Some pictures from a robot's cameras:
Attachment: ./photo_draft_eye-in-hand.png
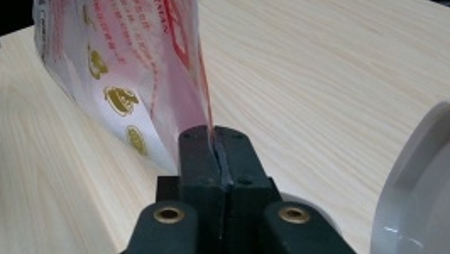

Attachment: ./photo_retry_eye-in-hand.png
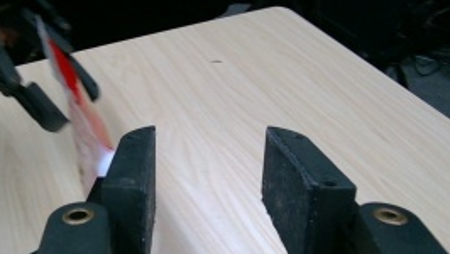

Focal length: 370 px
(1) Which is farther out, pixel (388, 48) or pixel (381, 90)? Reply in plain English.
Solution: Of pixel (388, 48) and pixel (381, 90), the one farther from the camera is pixel (388, 48).
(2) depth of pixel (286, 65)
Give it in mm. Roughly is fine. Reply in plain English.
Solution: The photo places pixel (286, 65) at a depth of 565 millimetres.
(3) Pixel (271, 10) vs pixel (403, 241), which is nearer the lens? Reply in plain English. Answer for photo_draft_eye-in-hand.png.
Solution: Of pixel (271, 10) and pixel (403, 241), nearest the camera position is pixel (403, 241).
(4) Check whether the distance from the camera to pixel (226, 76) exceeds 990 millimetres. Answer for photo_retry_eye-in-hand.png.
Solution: No.
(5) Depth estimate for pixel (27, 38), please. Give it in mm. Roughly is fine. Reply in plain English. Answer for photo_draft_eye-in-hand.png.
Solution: From the lens, pixel (27, 38) is about 504 millimetres away.
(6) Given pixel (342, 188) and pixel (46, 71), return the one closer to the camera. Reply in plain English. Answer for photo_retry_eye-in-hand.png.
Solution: In the comparison between pixel (342, 188) and pixel (46, 71), the closer to the camera is pixel (342, 188).
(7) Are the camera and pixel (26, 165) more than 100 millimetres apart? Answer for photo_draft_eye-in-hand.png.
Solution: Yes.
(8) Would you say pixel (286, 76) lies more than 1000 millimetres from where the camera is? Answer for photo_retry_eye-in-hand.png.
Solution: No.
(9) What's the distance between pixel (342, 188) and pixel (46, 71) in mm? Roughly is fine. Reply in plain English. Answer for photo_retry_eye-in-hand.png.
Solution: Pixel (46, 71) lies at a distance from pixel (342, 188) of about 501 millimetres.
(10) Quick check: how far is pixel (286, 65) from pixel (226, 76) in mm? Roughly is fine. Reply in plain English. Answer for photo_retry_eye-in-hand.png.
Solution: The real-world distance between pixel (286, 65) and pixel (226, 76) is approximately 100 millimetres.
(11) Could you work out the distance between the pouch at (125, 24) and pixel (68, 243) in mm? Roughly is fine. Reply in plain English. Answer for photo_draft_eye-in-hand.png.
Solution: The vector from the pouch at (125, 24) to pixel (68, 243) has a length of 206 millimetres.
